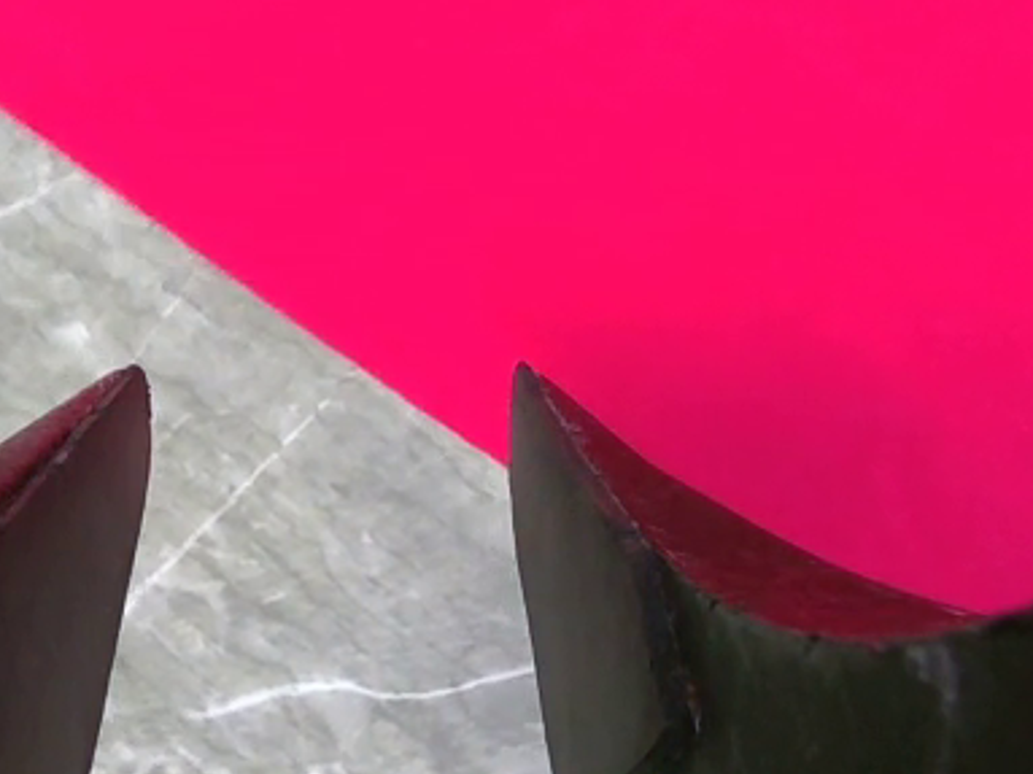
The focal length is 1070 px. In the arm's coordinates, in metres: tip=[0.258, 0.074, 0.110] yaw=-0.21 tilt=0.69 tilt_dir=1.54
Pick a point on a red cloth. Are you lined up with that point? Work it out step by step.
Red cloth: pixel (678, 14)
Where the gripper would land if it went straight down: (403, 263)
Offset right in the image ≈ 0.058 m
Offset up in the image ≈ 0.055 m
Image right, in the arm's axes = (cos(yaw), sin(yaw)) = (cos(-0.21), sin(-0.21)) = (0.978, -0.208)
Image up, in the arm's axes = (-sin(yaw), cos(yaw)) = (0.208, 0.978)
Move = offset right · image right + offset up · image up = 0.058 · (0.978, -0.208) + 0.055 · (0.208, 0.978) = (0.068, 0.042) m
New position = tip + move = (0.258, 0.074) + (0.068, 0.042) = (0.326, 0.116) m
Length of the move = √(0.068² + 0.042²) = 0.080 m
Lined up (within 0.02 m)? 0.080 ≥ 0.02, so no
